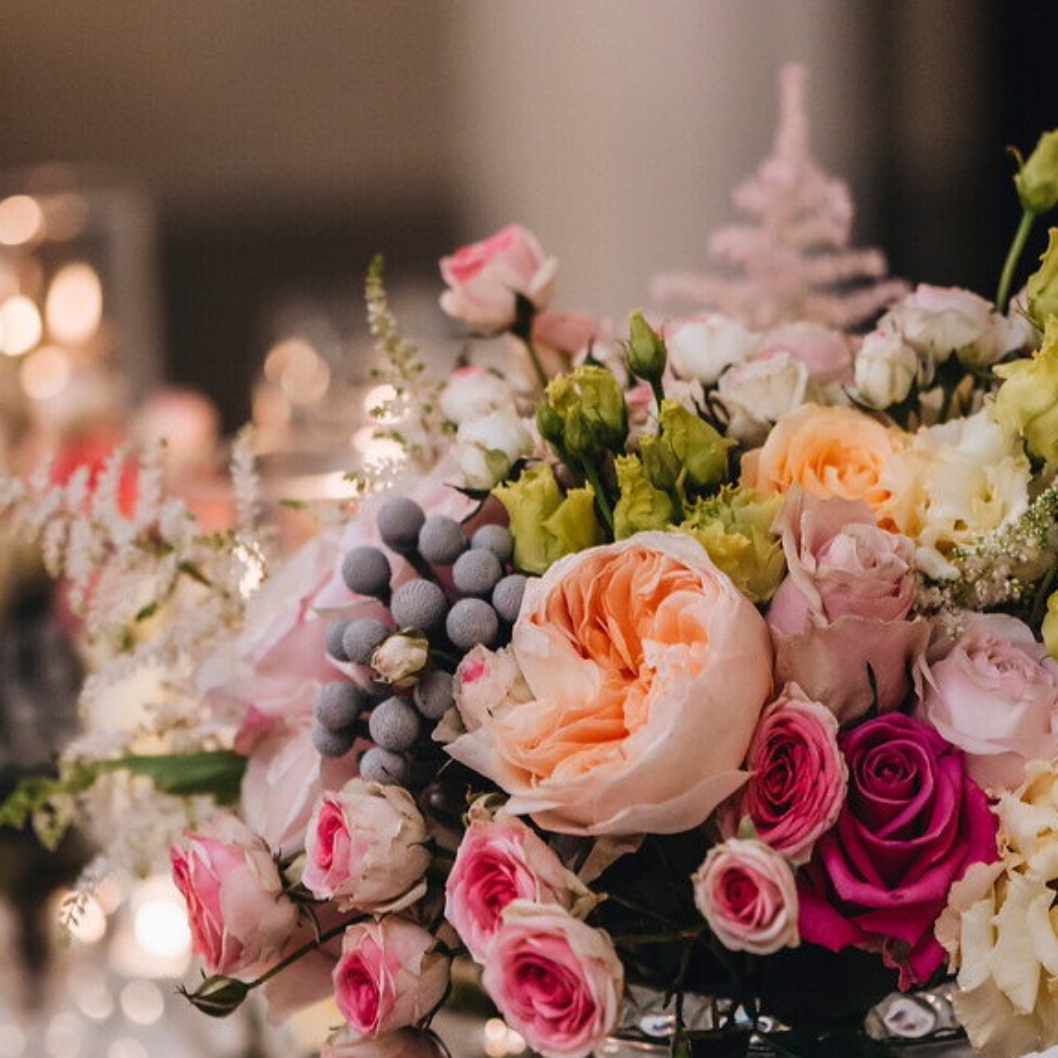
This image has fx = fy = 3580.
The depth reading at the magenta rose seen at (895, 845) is 0.823m.
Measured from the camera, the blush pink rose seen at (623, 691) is 0.824m away.
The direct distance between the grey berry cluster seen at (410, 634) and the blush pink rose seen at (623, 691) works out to 0.064m.
